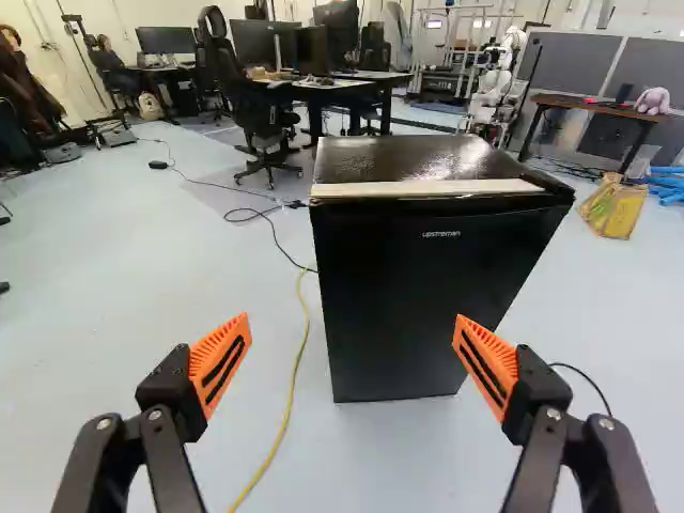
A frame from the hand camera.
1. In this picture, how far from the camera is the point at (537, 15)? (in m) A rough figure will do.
4.67 m
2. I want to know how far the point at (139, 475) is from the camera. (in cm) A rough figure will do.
76 cm
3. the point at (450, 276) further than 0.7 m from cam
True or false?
False
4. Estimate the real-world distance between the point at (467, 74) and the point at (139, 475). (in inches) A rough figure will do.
252 in
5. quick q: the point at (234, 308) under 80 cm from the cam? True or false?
False
